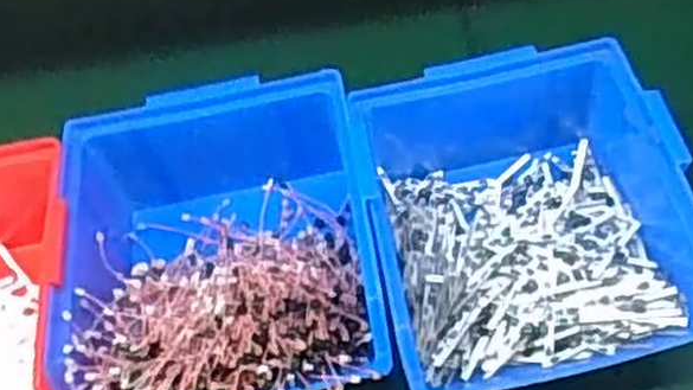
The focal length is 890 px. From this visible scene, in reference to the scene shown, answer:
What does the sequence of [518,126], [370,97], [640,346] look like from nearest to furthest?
[640,346] < [370,97] < [518,126]

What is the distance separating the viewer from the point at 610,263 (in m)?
0.356

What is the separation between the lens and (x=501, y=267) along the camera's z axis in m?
0.365

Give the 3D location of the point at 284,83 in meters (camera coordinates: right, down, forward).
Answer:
(-0.026, -0.048, 0.386)

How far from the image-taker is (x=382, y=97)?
1.244 feet

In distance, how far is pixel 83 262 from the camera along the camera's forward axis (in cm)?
35.7

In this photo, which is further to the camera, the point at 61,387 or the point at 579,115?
the point at 579,115

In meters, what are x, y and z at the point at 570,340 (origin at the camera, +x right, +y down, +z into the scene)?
(0.087, 0.057, 0.338)

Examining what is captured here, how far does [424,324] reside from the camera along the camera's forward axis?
0.359m

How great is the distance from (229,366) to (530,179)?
6.43 inches

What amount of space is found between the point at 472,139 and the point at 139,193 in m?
0.157

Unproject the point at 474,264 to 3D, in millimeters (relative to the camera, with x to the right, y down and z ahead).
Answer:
(54, 29, 369)

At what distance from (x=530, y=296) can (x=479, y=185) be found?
7.5 centimetres

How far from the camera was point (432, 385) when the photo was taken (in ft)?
1.077

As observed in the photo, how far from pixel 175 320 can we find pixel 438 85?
5.74 inches

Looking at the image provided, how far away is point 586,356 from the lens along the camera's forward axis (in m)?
0.329

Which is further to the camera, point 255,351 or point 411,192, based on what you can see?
point 411,192

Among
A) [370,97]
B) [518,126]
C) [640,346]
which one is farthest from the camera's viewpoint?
[518,126]

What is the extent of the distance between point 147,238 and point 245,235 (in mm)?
60

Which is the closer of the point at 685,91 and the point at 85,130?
the point at 85,130

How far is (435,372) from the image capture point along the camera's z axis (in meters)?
0.334

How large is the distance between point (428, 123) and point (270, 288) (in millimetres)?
112

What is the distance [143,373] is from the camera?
13.25 inches
